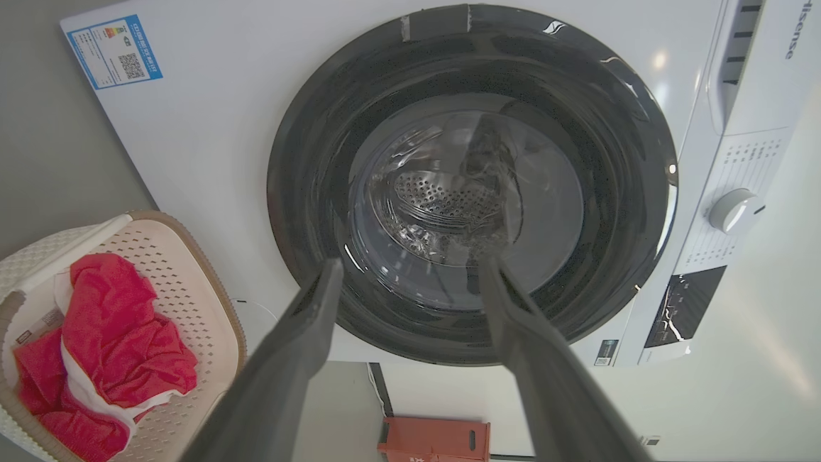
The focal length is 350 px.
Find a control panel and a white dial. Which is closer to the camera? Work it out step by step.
Control panel: pixel (685, 304), depth ≈ 49.0 cm
White dial: pixel (734, 211), depth ≈ 39.7 cm
Depths: 39.7 < 49.0
Answer: white dial
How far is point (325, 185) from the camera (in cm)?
43.8
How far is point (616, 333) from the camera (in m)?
0.52
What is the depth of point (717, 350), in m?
0.61
